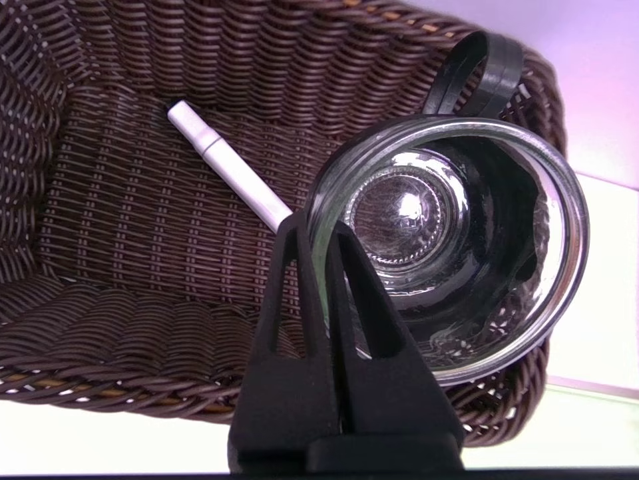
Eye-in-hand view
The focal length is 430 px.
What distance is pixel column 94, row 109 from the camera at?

25.3cm

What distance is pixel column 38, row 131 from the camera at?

22.8cm

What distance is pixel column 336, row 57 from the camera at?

22.9cm

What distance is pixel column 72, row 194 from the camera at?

24.0cm

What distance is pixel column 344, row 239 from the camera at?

10.6cm

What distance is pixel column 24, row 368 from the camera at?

14.5cm

